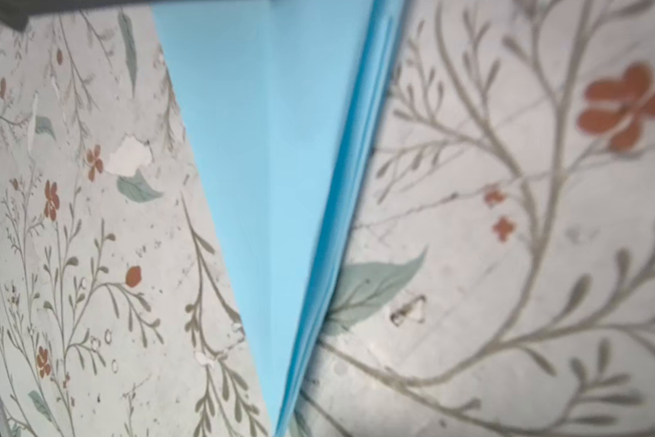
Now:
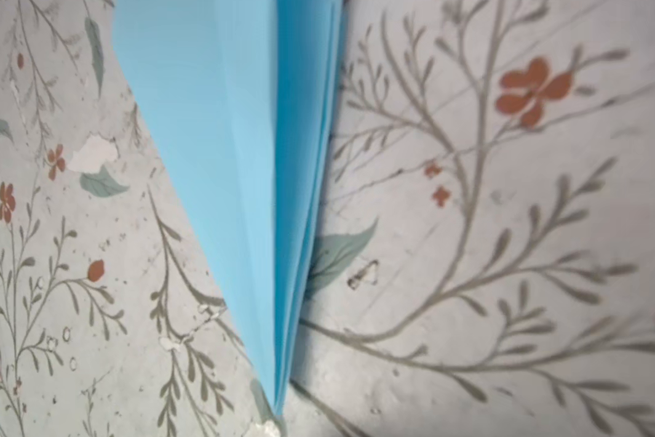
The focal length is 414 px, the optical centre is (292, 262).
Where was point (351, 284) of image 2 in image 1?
[394, 319]
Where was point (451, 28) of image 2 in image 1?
[523, 24]
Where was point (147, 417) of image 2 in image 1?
[183, 429]
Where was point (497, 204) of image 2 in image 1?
[574, 244]
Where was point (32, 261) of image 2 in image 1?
[75, 261]
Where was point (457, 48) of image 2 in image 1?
[530, 49]
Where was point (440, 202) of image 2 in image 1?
[501, 236]
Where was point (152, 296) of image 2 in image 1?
[186, 309]
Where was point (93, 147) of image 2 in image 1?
[128, 149]
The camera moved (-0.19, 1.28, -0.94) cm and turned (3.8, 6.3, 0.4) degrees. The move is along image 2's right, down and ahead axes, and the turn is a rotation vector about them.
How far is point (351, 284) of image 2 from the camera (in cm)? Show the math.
In image 1: (394, 319)
Lens distortion: small
Without the rotation = (394, 319) rotated by (-3.8, -6.3, -0.4) degrees = (348, 345)
Disparity in y = 345 - 284 = 61 px
Pixels from centre = 345 - 262 = 83 px
Depth = (focal length * move down - pixels from centre * move ahead) / disparity = (414 * 1.28 - 83 * (-0.94)) / 61 = (529.92 - (-78.02)) / 61 = 607.94 / 61 = 10.0 cm
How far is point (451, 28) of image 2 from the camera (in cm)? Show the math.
In image 1: (523, 24)
Lens distortion: small, but non-square pixels can throw off triangulation
Depth ≈ 9.1 cm
